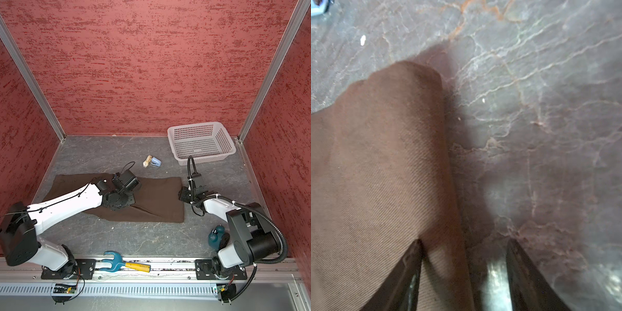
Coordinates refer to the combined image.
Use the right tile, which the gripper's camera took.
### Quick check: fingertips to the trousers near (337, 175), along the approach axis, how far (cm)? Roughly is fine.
5 cm

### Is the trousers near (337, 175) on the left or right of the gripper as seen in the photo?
Left

